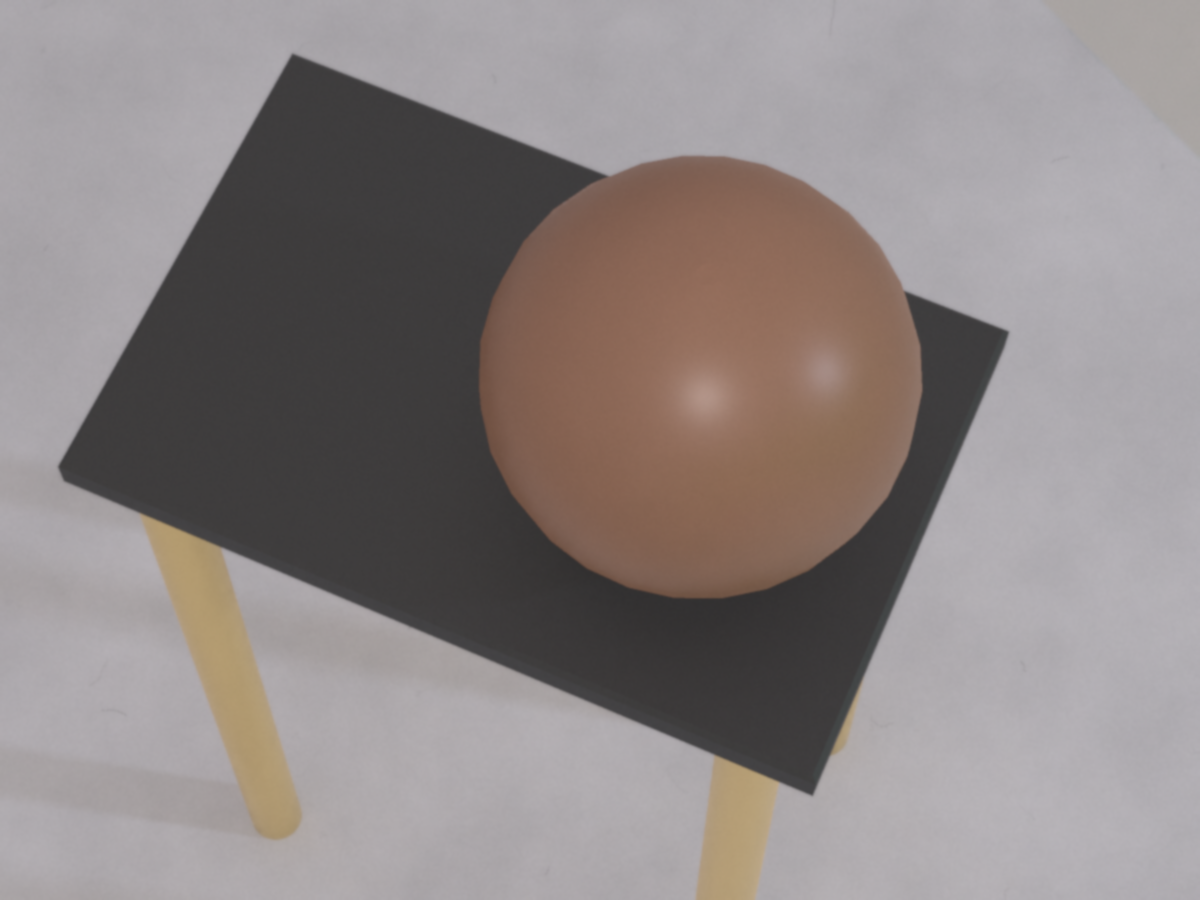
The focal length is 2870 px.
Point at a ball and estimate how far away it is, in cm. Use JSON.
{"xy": [700, 376], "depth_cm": 40.0}
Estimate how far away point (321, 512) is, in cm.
46.0
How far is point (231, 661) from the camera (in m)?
0.542
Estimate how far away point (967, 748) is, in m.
0.657
